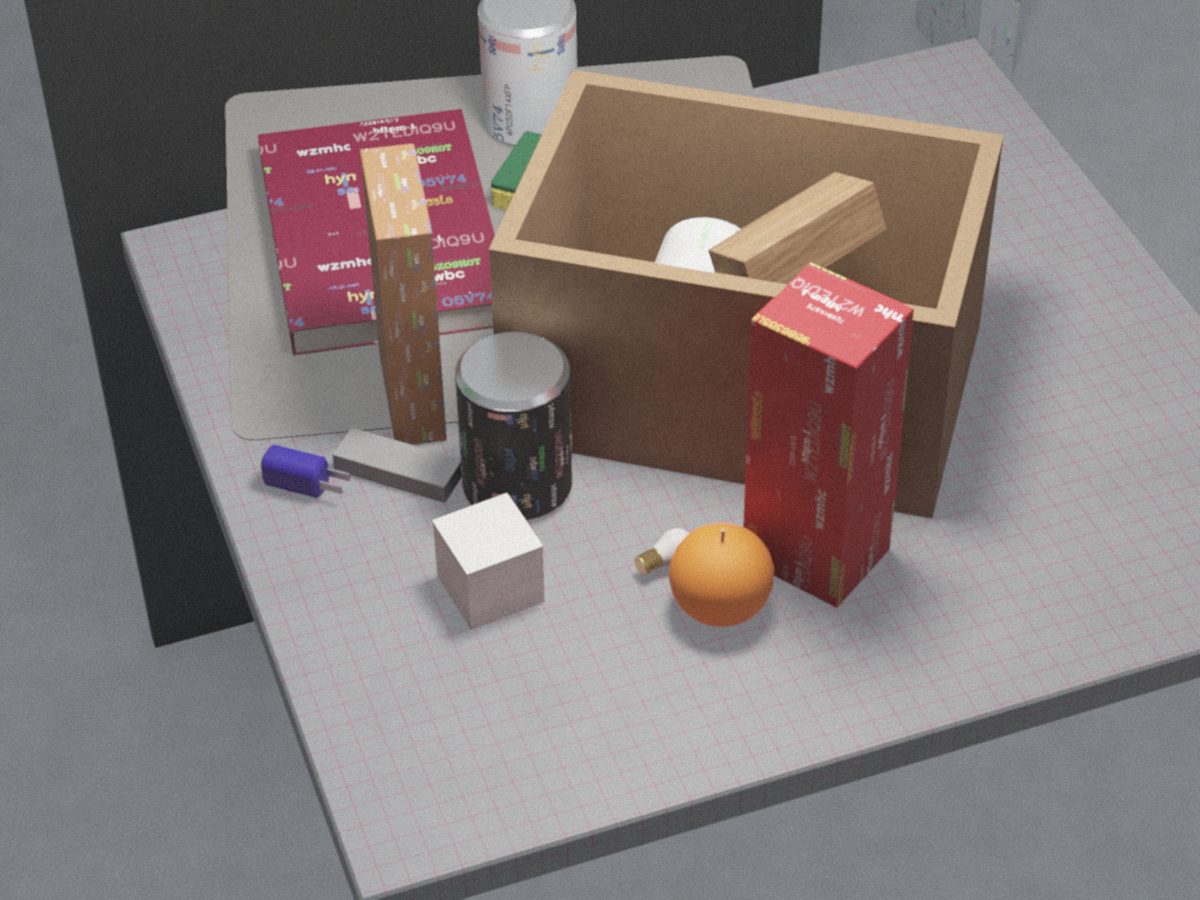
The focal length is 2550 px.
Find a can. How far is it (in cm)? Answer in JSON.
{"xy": [515, 422], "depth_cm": 162.6}
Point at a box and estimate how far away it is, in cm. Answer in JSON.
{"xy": [404, 293], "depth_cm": 165.1}
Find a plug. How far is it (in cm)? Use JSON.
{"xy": [299, 472], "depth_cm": 169.6}
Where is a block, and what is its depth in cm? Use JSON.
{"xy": [803, 232], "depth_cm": 167.3}
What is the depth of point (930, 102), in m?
2.022
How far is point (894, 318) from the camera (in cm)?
152.0
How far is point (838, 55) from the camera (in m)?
3.437
